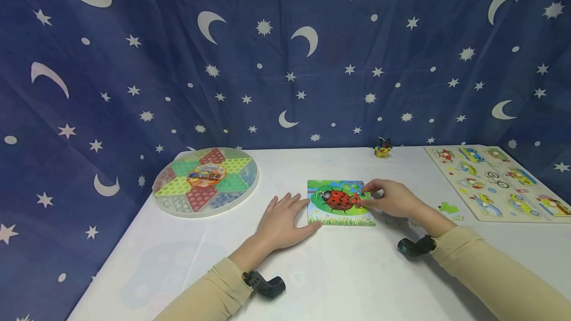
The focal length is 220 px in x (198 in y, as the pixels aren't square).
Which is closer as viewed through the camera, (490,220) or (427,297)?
(427,297)

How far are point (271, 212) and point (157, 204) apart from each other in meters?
0.290

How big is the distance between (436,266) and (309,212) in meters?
0.262

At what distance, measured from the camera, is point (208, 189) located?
568 millimetres

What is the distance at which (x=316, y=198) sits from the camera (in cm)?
54.7

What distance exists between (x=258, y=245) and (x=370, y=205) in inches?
10.39

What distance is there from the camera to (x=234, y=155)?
2.234 ft

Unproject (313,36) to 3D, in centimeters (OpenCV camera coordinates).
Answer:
(6.2, -30.8, 49.8)

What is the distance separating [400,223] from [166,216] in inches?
20.91

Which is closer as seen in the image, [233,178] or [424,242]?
[424,242]

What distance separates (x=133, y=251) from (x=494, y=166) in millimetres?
939

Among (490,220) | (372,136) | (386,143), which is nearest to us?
(490,220)

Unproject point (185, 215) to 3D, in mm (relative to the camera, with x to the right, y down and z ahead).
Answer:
(-232, 141, 515)

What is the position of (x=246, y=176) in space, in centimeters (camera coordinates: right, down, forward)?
(-10.6, 4.8, 61.1)

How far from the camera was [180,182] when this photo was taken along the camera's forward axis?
0.594 metres

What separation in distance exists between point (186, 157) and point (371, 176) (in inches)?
21.97

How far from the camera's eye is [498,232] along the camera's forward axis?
456mm

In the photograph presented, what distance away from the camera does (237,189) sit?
1.871 feet

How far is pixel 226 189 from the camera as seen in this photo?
570 mm

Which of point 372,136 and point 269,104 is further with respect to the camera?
point 372,136

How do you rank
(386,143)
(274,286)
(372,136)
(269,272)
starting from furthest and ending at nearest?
1. (372,136)
2. (386,143)
3. (269,272)
4. (274,286)

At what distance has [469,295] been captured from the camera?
1.211 feet

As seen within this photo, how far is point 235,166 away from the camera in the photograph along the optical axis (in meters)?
0.642
